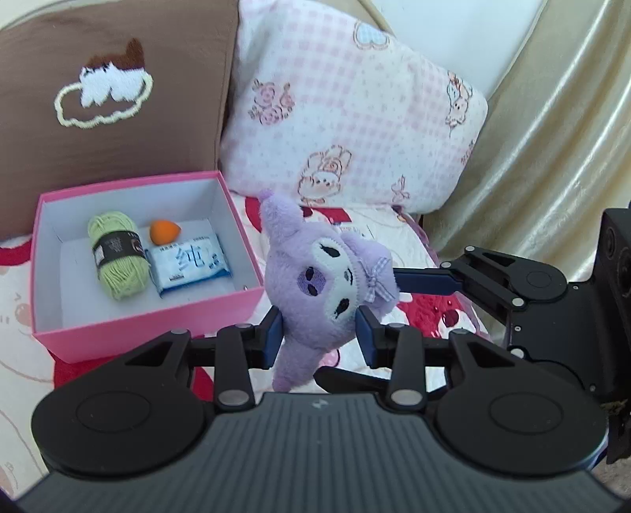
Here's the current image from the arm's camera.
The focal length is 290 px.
The spot at pixel <511, 101> — depth? (Unit: inches)
Answer: 27.2 inches.
For this image, determine the depth of the spot at pixel <423, 69>. (Unit: inches)
Answer: 19.2 inches.
depth of the spot at pixel <196, 235>
(Unit: inches)
Answer: 18.2 inches.
Given the spot at pixel <325, 126> and the spot at pixel <190, 36>, return the one closer to the camera.
Answer: The spot at pixel <190, 36>.
depth from camera for the spot at pixel <546, 294>
(Unit: inches)
Answer: 5.3 inches.
the depth at the spot at pixel <299, 462>? (Unit: inches)
Answer: 1.6 inches.
